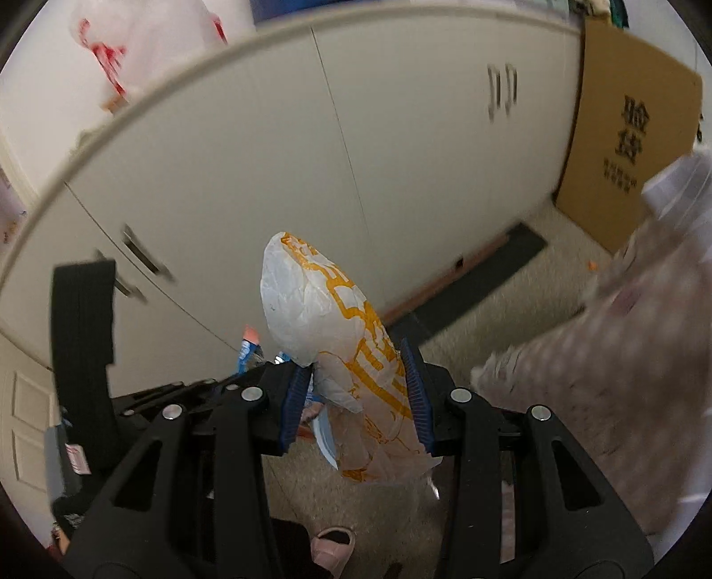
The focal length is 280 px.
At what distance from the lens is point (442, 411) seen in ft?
0.246

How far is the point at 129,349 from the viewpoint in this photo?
411mm

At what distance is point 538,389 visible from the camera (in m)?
0.213

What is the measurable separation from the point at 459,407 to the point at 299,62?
38.1 cm

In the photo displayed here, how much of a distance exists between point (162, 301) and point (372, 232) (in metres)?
0.425

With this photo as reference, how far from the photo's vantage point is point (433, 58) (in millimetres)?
318

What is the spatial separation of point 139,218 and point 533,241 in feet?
3.704

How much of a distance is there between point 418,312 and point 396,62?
67.8cm

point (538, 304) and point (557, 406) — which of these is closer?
point (557, 406)

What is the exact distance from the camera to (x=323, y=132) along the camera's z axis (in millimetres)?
347

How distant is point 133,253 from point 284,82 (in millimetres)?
323

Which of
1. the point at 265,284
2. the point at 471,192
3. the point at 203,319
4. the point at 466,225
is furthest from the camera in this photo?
the point at 466,225

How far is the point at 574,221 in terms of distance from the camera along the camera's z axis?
2.810 feet

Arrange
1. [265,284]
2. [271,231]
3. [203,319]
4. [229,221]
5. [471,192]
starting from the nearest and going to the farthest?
[265,284] < [229,221] < [271,231] < [203,319] < [471,192]

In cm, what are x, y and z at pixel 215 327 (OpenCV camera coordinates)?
(-28.5, 8.0, 50.6)

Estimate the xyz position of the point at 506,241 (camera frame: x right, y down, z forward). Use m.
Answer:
(0.553, -0.172, 0.895)

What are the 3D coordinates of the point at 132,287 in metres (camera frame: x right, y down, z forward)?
(-0.366, 0.002, 0.342)

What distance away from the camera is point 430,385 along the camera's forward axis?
8.8cm

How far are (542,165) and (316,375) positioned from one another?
3.228 feet

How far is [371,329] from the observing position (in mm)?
116

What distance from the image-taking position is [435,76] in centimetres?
34.5

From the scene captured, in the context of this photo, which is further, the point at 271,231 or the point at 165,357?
the point at 165,357
